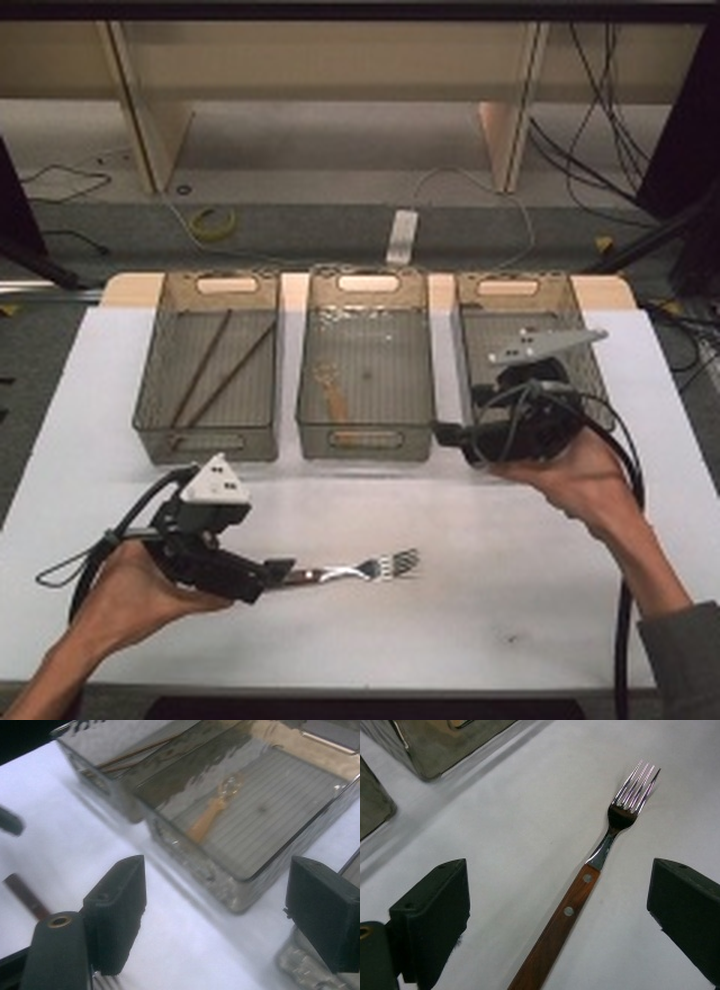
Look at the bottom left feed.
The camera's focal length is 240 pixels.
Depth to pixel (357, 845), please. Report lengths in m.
0.264 m

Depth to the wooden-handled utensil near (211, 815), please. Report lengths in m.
0.302 m

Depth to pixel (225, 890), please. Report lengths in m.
0.212 m

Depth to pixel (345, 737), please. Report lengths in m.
0.295 m

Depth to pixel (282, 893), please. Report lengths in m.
0.246 m

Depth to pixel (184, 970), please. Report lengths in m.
0.221 m

